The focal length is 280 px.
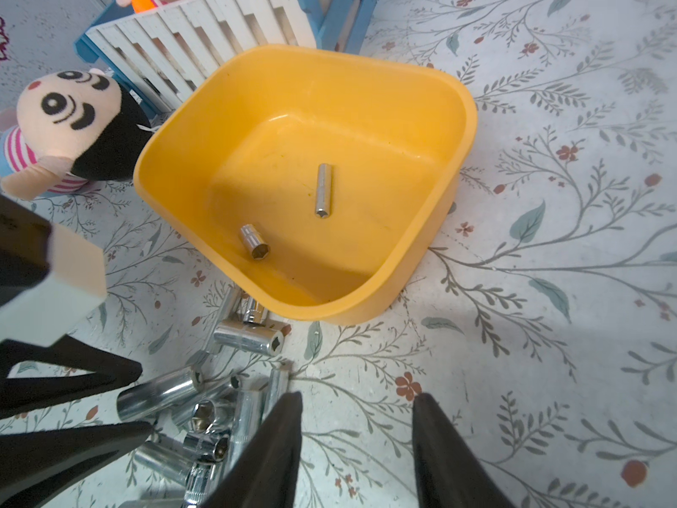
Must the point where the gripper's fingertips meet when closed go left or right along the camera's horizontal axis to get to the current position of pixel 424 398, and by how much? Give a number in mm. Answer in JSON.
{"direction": "right", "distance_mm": 22}

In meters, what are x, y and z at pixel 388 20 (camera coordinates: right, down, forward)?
(0.059, -0.257, 0.327)

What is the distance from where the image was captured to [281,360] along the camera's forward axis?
20.1 centimetres

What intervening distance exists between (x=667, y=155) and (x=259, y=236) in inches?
11.14

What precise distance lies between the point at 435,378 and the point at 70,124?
15.53 inches

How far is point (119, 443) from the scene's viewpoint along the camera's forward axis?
0.17 m

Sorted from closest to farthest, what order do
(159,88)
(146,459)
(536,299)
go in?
1. (536,299)
2. (146,459)
3. (159,88)

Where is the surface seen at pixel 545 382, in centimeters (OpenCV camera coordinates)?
(10.9, 6.3, 14.4)

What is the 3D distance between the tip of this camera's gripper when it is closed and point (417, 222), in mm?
79

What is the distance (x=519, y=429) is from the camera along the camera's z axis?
0.14m

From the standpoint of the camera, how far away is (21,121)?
30.2cm

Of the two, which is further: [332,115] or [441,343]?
[332,115]

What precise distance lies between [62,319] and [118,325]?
0.18 meters

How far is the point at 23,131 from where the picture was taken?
305 millimetres

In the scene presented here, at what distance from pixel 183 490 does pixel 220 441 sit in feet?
0.13

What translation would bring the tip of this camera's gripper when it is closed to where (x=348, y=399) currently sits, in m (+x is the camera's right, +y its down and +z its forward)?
(0.000, 0.034, 0.079)

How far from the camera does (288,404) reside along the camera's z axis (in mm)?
89

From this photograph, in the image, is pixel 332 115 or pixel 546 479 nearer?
pixel 546 479

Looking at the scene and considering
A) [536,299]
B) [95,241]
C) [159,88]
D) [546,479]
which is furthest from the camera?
[159,88]

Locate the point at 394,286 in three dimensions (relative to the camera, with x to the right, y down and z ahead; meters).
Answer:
(0.032, 0.017, 0.156)

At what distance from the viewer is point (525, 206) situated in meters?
0.18

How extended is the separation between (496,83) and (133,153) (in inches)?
15.51

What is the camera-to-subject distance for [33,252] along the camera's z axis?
0.339 ft

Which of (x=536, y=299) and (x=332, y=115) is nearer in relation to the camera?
(x=536, y=299)

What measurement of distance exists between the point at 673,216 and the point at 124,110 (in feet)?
1.60

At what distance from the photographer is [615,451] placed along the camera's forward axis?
0.12m

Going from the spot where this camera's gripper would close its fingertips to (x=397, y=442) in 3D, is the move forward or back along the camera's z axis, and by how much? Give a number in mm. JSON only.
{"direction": "forward", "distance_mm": 61}
